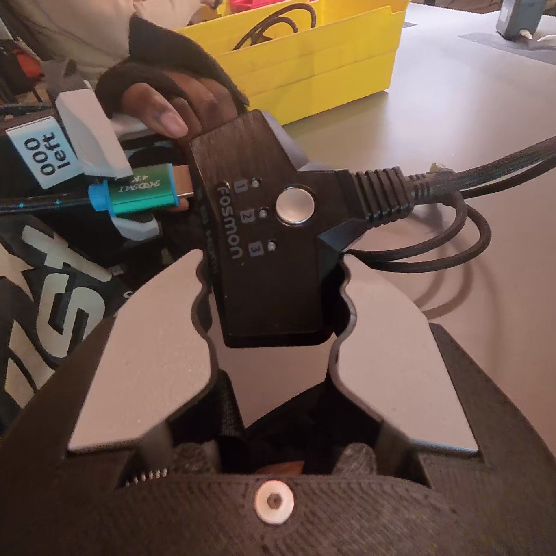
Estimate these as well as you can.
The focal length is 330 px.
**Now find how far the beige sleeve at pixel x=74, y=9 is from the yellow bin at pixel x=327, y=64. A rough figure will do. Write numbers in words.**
Sixty-two centimetres.

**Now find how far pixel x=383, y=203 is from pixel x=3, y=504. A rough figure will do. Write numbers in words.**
Twelve centimetres.

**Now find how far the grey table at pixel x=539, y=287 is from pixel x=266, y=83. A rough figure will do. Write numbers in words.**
Thirty-six centimetres.

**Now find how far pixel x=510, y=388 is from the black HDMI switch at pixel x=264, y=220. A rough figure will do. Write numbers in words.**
Seventeen centimetres.

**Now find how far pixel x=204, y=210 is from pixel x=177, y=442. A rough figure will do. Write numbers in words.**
Eight centimetres.

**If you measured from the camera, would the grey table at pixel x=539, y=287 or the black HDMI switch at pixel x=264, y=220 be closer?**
The black HDMI switch.

